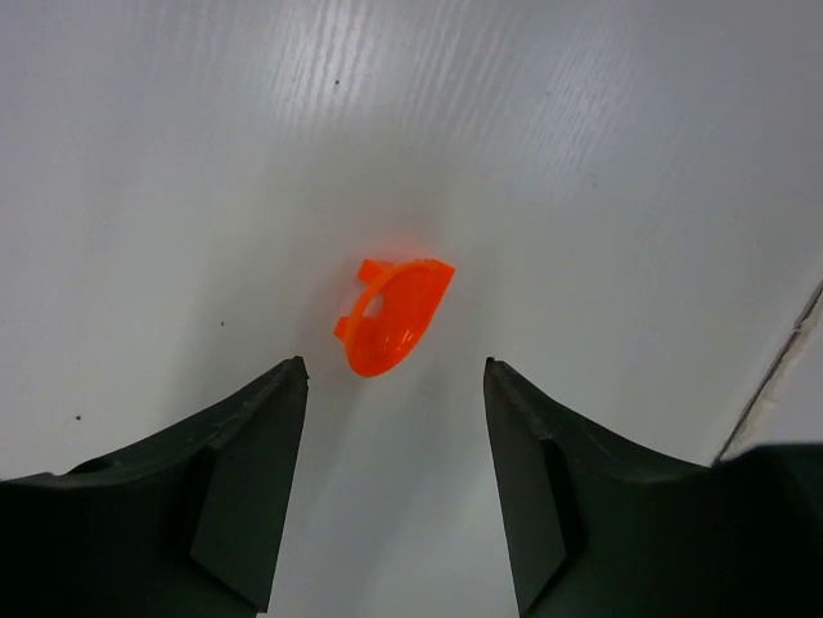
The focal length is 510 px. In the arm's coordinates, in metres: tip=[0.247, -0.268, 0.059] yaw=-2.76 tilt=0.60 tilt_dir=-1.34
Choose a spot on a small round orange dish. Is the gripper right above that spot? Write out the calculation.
Small round orange dish: pixel (378, 340)
Going straight down, the gripper lands at: (385, 321)
Error right in the picture ≈ -0.003 m
Error up in the picture ≈ -0.006 m
Picture right, in the arm's axes = (cos(yaw), sin(yaw)) = (cos(-2.76), sin(-2.76)) = (-0.928, -0.372)
Picture up, in the arm's axes = (-sin(yaw), cos(yaw)) = (0.372, -0.928)
Move = error right × picture right + error up × picture up = -0.003 × (-0.928, -0.372) + (-0.006) × (0.372, -0.928) = (0.001, 0.007) m
Target = tip + move = (0.247, -0.268) + (0.001, 0.007) = (0.248, -0.261) m
Length of the move = √(0.001² + 0.007²) = 0.007 m
Lined up (within 0.02 m)? 0.007 < 0.02, so yes
